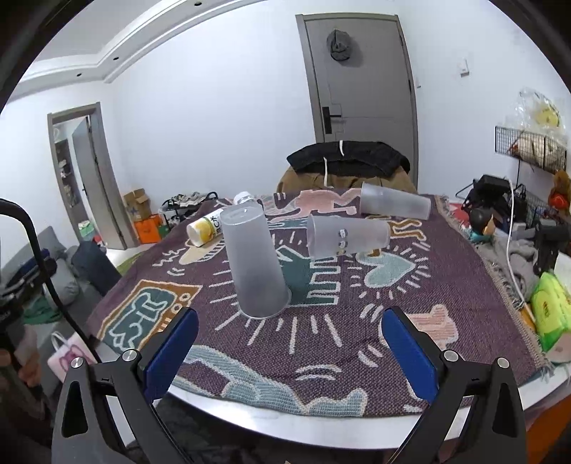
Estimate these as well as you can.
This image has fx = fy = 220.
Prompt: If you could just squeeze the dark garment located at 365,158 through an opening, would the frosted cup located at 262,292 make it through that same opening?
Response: yes

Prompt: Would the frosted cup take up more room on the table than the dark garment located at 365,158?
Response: no

